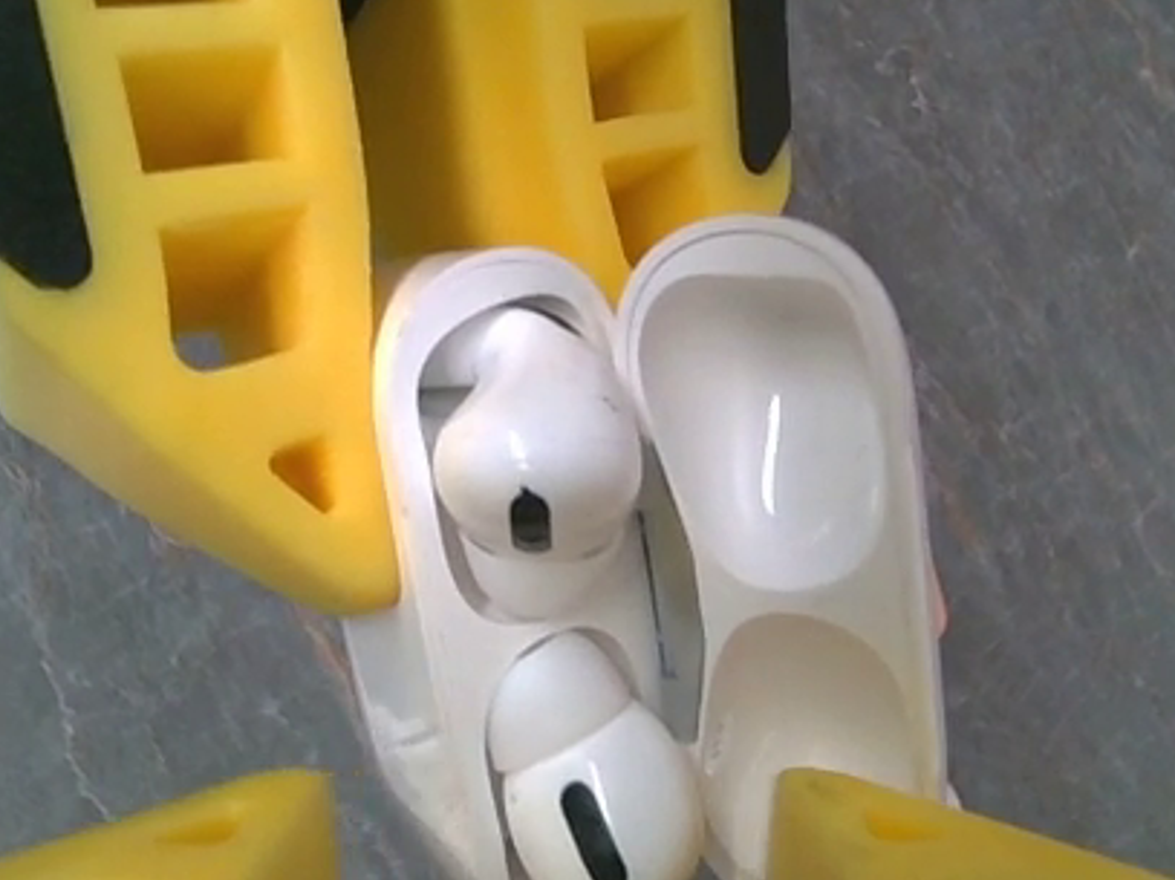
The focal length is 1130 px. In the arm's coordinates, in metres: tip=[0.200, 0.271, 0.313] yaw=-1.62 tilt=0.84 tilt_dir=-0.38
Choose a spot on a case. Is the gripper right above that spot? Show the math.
Case: at (399, 667)
Spot straight below the gripper: (553, 821)
Gap right in the picture ≈ -0.016 m
Gap up in the picture ≈ 0.011 m
Picture right, in the arm's axes = (cos(yaw), sin(yaw)) = (cos(-1.62), sin(-1.62)) = (-0.049, -0.999)
Picture up, in the arm's axes = (-sin(yaw), cos(yaw)) = (0.999, -0.049)
Move = gap right × picture right + gap up × picture up = -0.016 × (-0.049, -0.999) + 0.011 × (0.999, -0.049) = (0.012, 0.015) m
New position = tip + move = (0.200, 0.271) + (0.012, 0.015) = (0.212, 0.286) m
Length of the move = √(0.012² + 0.015²) = 0.019 m
Lined up (within 0.02 m)? 0.019 < 0.02, so yes
